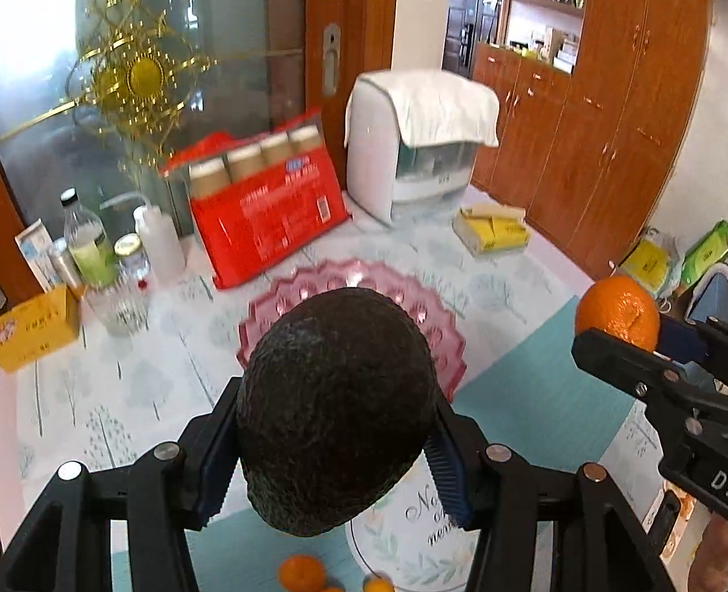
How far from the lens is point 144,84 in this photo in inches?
16.00

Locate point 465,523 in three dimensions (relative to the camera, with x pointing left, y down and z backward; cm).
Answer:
(-2.5, 5.2, -6.5)

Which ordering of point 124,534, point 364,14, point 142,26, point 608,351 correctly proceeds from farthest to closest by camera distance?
point 364,14 > point 142,26 > point 124,534 > point 608,351

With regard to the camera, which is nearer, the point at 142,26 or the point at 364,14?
the point at 142,26

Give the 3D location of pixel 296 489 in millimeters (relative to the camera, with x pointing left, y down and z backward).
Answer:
(16, 49, -76)

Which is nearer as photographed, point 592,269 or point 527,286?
point 527,286

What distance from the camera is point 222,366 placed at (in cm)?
43.8

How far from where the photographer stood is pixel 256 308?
0.432 metres

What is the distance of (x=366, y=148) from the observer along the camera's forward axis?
0.599 m

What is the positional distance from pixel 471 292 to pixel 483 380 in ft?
0.575

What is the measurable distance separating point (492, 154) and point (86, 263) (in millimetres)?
2344

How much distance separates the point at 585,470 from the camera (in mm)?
67

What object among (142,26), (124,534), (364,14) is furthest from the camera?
(364,14)

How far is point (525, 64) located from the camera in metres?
1.571

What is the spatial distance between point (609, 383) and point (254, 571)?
1.194 ft

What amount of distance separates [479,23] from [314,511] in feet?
10.304

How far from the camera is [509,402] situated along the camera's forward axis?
44.5cm

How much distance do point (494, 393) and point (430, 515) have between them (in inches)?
7.63

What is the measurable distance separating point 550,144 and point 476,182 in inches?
28.07

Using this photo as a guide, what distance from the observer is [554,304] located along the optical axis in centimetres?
58.9

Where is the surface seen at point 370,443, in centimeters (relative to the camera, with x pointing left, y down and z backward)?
(-0.2, 3.6, -7.9)

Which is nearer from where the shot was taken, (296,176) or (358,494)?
(358,494)

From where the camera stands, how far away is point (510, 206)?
217.4 cm
